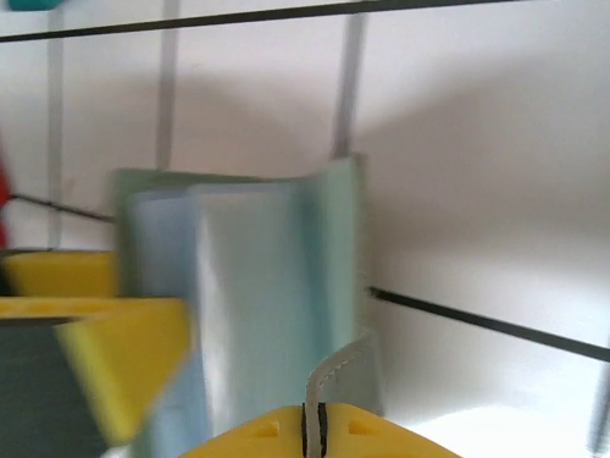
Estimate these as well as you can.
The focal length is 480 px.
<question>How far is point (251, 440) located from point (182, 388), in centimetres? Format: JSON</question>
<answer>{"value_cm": 7.3}</answer>
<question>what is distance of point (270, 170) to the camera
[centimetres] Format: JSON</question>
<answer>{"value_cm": 20.1}</answer>
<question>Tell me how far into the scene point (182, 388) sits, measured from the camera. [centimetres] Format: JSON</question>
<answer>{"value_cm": 14.0}</answer>
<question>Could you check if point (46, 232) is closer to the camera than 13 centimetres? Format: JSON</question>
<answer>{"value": false}</answer>
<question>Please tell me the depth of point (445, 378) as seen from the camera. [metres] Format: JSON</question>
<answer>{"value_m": 0.164}</answer>
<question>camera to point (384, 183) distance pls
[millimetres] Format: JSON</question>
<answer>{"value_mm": 173}</answer>
